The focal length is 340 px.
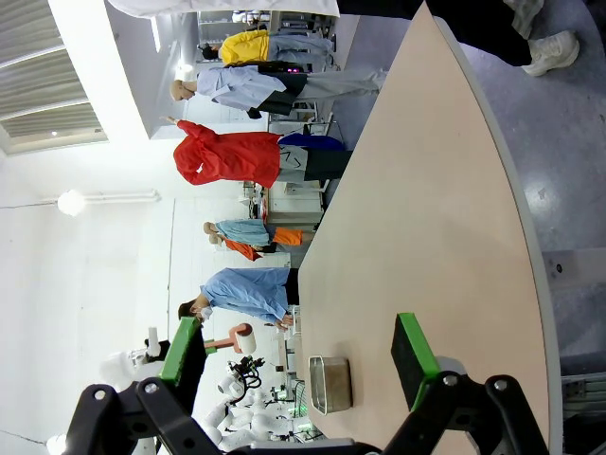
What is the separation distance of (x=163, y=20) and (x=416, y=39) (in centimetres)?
502.0

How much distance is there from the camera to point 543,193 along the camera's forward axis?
98.3 centimetres

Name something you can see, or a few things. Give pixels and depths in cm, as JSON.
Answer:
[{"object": "pan", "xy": [329, 383], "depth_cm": 62.5}]

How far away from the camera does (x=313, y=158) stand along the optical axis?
250.0 centimetres

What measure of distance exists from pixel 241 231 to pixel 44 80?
3.53 meters

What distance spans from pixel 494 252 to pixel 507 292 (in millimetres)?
35

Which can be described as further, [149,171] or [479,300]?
[149,171]

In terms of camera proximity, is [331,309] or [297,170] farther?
[297,170]

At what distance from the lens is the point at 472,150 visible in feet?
0.91

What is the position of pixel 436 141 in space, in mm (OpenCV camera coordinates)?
(138, -95, 333)

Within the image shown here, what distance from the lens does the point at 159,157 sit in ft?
14.18

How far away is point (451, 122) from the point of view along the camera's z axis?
0.30 metres

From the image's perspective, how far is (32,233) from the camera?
4.26 metres

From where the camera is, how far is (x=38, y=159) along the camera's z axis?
3898 mm

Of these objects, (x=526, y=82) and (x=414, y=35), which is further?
(x=526, y=82)

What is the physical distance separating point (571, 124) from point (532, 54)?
298 millimetres

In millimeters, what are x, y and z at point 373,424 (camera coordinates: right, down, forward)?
(114, 318, 504)

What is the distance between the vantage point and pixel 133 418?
8.5 centimetres
